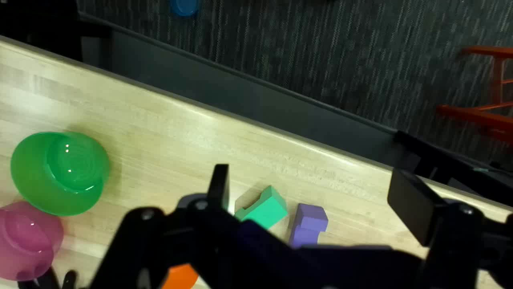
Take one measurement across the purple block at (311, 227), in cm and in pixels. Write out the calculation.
Physical size ≈ 4.6 cm
Endpoints: (293, 223), (325, 231)
Apparent size = √((325 - 293)² + (231 - 223)²) = 33 px
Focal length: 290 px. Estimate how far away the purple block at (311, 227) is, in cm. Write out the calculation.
Depth = focal length × physical size / apparent size = 290 × 4.6 / 33 = 40.4 cm
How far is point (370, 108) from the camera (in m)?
1.449
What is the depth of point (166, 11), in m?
1.284
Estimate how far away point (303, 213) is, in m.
0.422
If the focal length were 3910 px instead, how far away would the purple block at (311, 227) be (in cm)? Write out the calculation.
Depth = focal length × physical size / apparent size = 3910 × 4.6 / 33 = 545.0 cm
